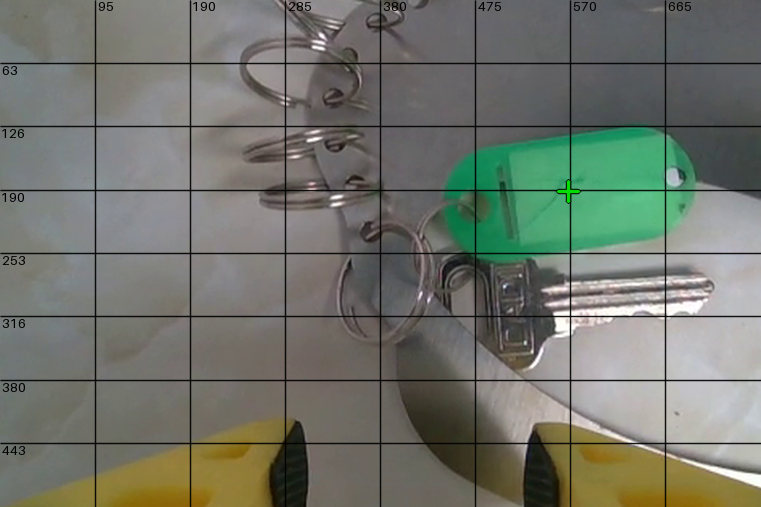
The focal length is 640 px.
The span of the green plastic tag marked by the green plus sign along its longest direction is 5 cm.
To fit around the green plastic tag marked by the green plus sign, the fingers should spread 2 cm.
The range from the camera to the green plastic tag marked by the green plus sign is 12 cm.
